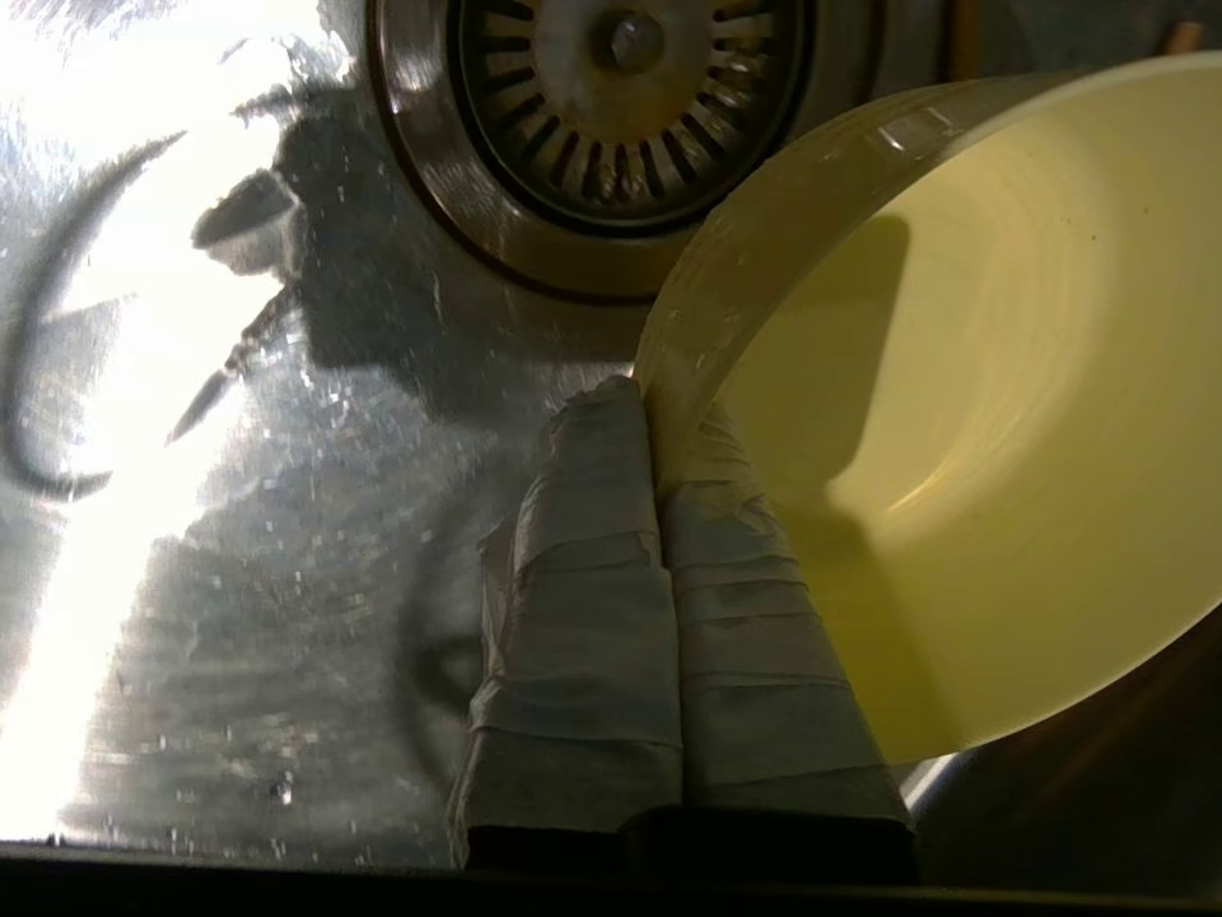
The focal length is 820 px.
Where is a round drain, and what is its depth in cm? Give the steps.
Pixel: (626, 93)
Endpoints: (471, 116), (787, 116)
Apparent size = 787 - 471 = 316 px
Actual size ~ 7.4 cm
Depth = focal length * actual size / apparent size = 820 * 7.4 / 316 = 19.2 cm
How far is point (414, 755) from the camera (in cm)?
25.4
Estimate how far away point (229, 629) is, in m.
0.219
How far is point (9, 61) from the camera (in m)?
0.160
